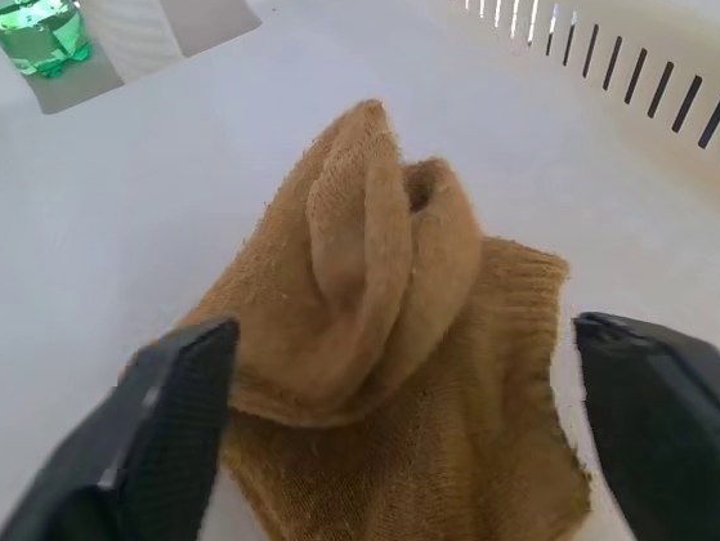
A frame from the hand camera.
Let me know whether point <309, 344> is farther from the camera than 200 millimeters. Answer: no
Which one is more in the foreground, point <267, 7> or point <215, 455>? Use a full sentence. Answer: Looking at point <267, 7> and point <215, 455>, the camera sits closer to point <215, 455>.
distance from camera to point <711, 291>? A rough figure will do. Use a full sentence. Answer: From the look of it, point <711, 291> is 147 millimeters from the camera.
